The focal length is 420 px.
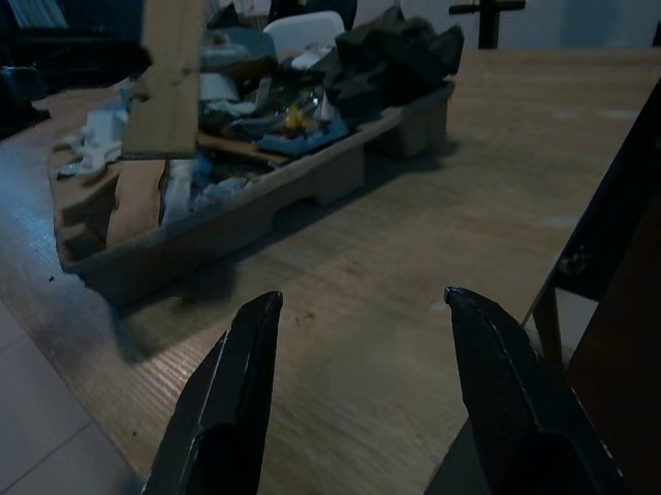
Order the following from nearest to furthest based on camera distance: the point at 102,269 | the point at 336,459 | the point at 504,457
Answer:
1. the point at 504,457
2. the point at 336,459
3. the point at 102,269

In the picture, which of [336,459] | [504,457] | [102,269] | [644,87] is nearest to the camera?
[504,457]

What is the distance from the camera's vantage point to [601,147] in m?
0.34

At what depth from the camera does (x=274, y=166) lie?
0.31 meters

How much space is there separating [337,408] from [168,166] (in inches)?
9.30

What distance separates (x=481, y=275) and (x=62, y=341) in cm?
26.7

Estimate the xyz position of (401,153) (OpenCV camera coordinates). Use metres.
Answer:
(0.063, -0.076, 0.368)

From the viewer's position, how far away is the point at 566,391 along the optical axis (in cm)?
7.3

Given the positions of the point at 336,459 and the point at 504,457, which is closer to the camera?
the point at 504,457

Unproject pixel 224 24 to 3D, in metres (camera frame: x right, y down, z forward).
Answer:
(-0.108, -0.221, 0.427)

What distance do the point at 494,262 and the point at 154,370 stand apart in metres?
0.21

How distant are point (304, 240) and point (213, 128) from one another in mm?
143

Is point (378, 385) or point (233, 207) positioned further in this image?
point (233, 207)

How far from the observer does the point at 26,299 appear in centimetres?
31.8

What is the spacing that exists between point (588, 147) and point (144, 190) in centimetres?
35.3

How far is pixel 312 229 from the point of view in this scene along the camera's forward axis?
317mm

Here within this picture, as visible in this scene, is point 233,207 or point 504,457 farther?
point 233,207

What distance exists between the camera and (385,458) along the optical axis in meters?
0.16

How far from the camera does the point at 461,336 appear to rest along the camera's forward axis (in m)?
0.10

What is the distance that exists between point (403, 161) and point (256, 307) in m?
0.31

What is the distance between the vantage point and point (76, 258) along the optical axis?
0.865 feet

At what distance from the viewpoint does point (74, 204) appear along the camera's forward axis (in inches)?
12.45

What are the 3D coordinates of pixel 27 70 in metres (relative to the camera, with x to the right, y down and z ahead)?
(-0.166, -0.093, 0.230)
